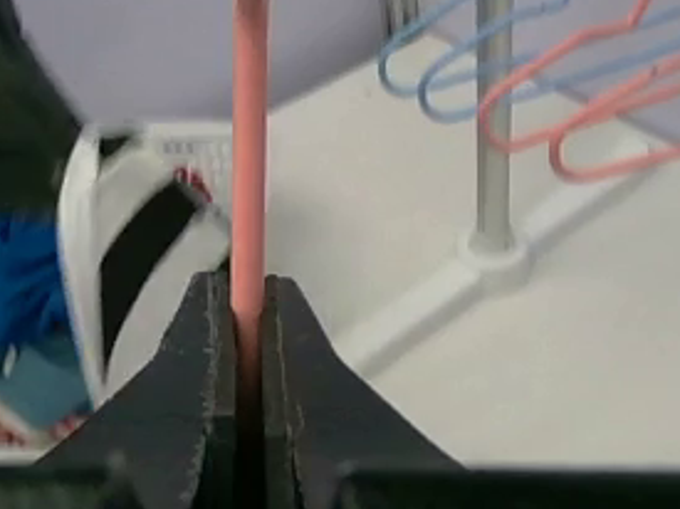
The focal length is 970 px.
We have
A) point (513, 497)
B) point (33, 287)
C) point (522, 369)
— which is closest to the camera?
point (513, 497)

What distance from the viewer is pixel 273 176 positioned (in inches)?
35.75

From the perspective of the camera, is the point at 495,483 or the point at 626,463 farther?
the point at 626,463

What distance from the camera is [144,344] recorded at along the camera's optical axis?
0.994 feet

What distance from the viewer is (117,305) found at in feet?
0.986

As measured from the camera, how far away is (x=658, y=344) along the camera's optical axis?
2.307 ft

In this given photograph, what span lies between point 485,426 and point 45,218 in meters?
0.415

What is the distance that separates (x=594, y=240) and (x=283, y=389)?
723 millimetres

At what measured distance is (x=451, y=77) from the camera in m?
0.975

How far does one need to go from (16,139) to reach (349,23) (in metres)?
0.800

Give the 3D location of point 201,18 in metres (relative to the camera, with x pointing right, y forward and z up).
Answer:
(-0.139, 0.944, 0.236)

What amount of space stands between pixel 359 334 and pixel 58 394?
221 mm

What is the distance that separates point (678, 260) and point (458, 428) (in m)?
0.234

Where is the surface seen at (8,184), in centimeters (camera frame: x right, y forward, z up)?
(-11.1, 31.5, 2.3)

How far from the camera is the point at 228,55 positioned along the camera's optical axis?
40.20 inches

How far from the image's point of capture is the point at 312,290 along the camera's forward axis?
0.784m

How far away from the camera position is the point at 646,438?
644 mm

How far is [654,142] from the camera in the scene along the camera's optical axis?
88.5 cm

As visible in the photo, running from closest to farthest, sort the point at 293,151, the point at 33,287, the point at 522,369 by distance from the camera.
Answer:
1. the point at 33,287
2. the point at 522,369
3. the point at 293,151

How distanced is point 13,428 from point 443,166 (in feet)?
1.470

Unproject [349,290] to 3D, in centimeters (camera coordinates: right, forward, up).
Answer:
(0.6, 77.9, -2.7)

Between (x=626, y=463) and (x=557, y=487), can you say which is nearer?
(x=557, y=487)

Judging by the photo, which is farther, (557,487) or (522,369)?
(522,369)
